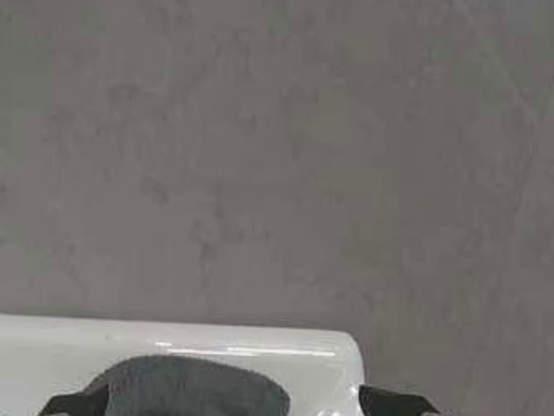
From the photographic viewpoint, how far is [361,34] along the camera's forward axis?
0.973 feet

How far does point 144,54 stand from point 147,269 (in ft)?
0.330

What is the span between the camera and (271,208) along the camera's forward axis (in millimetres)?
313

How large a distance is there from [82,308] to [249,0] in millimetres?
162

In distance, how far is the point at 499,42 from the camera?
312 millimetres

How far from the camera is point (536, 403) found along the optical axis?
0.385m

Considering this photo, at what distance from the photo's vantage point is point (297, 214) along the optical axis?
317 millimetres

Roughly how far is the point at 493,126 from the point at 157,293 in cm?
18.0

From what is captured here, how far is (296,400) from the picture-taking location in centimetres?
30.1

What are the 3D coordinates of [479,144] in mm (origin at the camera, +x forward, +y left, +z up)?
(326, -96, 30)

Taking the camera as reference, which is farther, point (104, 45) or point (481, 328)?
point (481, 328)

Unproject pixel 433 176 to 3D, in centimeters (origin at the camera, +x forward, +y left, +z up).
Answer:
(32.6, -7.4, 1.5)

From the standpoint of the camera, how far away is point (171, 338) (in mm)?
310

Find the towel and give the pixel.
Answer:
(192,411)

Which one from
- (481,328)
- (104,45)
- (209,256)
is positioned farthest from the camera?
(481,328)

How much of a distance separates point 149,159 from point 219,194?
0.037 meters

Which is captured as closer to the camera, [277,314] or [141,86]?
[141,86]

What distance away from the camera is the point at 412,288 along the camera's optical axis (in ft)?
1.128
